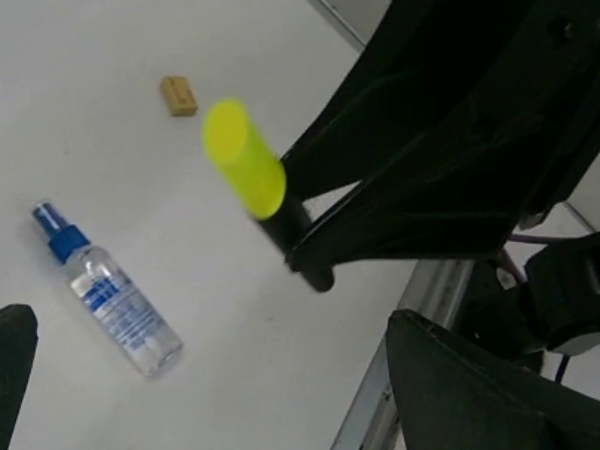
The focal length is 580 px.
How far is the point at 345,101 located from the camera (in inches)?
8.28

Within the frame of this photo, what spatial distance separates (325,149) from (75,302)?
22.2cm

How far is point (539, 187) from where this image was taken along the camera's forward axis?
0.21 meters

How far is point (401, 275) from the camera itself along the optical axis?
560 mm

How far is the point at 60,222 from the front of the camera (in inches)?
13.91

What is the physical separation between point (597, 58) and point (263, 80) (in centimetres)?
43.1

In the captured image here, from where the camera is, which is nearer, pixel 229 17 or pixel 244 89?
pixel 244 89

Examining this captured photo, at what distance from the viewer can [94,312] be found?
13.93 inches

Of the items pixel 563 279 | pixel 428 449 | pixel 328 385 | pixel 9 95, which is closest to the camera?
pixel 428 449

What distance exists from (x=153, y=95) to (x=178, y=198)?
0.317 ft

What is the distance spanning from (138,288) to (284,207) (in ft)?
0.74

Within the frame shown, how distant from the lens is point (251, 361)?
0.42 m

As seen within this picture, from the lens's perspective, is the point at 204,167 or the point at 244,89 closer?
the point at 204,167

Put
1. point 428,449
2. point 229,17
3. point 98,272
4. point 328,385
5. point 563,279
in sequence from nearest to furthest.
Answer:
point 428,449, point 98,272, point 328,385, point 563,279, point 229,17

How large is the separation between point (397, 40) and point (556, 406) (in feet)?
0.47

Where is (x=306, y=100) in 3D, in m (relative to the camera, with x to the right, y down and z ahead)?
(0.005, -0.125, 0.597)

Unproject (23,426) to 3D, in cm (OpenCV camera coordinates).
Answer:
(-15.5, 11.4, 30.5)

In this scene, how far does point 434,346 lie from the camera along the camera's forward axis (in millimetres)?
118

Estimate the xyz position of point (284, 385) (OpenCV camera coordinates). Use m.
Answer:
(-0.012, 0.118, 0.424)

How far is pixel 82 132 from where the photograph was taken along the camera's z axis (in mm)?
418

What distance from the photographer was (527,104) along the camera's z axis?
0.17 m

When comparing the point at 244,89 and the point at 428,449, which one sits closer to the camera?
the point at 428,449

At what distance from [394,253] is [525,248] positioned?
53.6 cm
